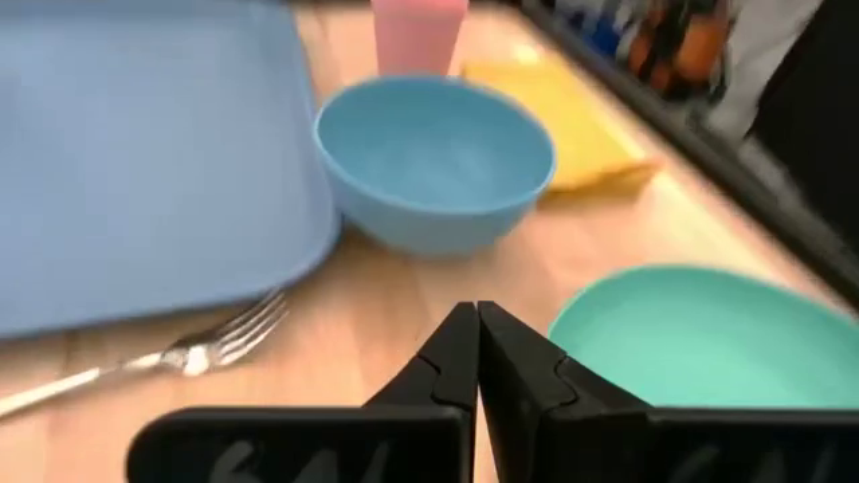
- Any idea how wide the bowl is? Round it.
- Approximately 14 cm.
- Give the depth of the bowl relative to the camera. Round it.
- Looks like 33 cm.
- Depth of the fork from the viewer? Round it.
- Close to 22 cm.
